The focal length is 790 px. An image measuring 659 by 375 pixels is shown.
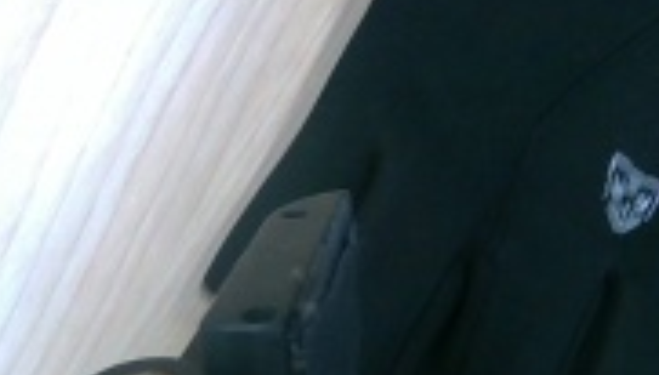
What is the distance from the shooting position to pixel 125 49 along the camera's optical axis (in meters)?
0.185

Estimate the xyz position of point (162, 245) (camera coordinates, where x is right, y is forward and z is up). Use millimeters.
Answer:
(-34, 175, -13)

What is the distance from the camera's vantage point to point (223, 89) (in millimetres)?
183

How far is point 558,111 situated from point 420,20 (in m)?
0.036

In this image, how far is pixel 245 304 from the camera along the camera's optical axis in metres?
0.084

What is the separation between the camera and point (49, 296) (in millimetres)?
172

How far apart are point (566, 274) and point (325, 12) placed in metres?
0.081

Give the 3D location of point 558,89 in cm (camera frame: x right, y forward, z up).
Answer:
(5.1, 17.1, 2.2)

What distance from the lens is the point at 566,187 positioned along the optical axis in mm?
167

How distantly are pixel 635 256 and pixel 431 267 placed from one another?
46 mm

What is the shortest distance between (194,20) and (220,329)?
12.0cm

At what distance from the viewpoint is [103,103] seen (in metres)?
0.182

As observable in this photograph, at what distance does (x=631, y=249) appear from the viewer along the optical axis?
0.547ft

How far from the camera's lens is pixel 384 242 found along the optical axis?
0.166 m

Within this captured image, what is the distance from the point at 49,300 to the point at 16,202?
22 mm

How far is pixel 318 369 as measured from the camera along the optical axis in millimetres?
85

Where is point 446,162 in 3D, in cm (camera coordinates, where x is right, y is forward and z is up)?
(2.5, 16.9, 0.5)

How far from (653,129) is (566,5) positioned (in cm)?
3.4
